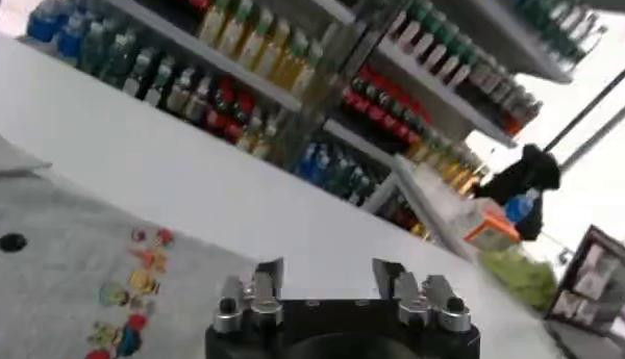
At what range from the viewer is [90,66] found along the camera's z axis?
3.692ft

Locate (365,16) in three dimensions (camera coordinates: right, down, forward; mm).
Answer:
(178, -553, 1167)

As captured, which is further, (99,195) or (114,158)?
(114,158)

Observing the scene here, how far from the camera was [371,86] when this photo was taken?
4.449 feet

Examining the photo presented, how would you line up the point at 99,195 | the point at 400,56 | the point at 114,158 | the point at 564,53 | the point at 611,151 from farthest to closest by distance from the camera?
the point at 611,151
the point at 564,53
the point at 400,56
the point at 114,158
the point at 99,195

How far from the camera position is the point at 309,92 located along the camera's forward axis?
1297mm

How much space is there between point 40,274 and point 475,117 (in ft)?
5.139

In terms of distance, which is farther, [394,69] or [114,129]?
[394,69]

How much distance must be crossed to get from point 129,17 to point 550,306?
61.93 inches

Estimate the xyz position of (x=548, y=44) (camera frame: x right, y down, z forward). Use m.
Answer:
(0.990, -0.568, 1.444)

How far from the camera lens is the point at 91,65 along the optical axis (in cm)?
112.5

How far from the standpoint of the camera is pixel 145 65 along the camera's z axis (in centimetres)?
115.5

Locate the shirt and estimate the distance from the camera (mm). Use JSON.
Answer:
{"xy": [71, 271], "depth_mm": 237}

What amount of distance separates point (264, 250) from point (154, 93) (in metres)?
1.026

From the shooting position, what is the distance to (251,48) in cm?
119.3

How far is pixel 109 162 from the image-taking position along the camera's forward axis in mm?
353

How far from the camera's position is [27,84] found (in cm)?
37.1

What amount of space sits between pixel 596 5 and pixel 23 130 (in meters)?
2.158
